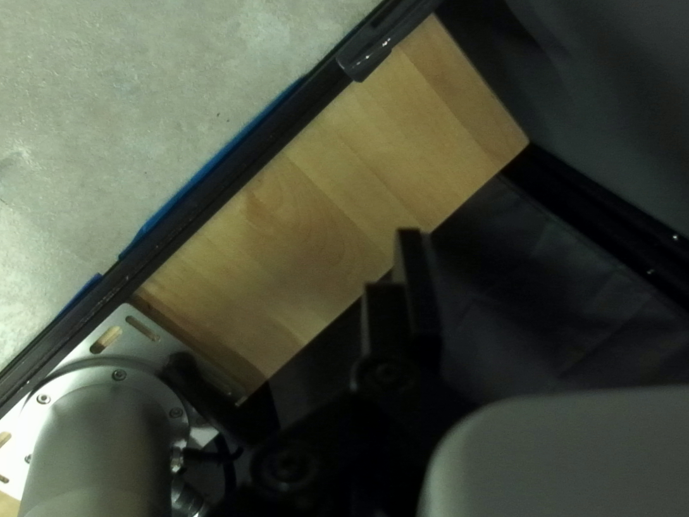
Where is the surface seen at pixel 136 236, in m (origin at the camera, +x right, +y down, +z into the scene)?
(-0.145, -0.015, 0.465)

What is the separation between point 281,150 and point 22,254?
18.9 cm

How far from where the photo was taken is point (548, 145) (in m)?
0.768

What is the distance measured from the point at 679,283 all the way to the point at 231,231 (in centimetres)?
37.8

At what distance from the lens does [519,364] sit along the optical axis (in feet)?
2.138

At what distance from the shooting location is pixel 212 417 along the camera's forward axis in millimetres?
515

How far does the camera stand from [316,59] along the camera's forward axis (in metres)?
0.443

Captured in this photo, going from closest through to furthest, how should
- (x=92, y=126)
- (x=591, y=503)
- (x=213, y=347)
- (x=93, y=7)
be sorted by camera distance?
(x=591, y=503)
(x=93, y=7)
(x=92, y=126)
(x=213, y=347)

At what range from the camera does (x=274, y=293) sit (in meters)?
0.516

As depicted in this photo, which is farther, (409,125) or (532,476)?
(409,125)

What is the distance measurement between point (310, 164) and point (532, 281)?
0.324 m

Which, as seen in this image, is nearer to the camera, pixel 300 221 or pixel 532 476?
pixel 532 476

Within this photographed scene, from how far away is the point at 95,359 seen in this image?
19.67 inches

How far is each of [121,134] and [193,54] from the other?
2.76 inches

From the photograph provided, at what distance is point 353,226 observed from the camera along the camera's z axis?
50.7 centimetres

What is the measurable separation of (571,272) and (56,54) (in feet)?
1.634

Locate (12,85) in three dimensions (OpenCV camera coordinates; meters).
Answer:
(-0.203, -0.106, 0.405)

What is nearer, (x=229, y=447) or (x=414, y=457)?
(x=414, y=457)

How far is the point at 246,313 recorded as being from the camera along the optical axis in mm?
517

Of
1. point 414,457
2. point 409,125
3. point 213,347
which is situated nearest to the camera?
point 414,457

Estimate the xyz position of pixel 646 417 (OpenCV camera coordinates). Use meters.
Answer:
(0.035, 0.018, 0.080)

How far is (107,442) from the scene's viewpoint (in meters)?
0.432

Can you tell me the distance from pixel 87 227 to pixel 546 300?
43.8 cm
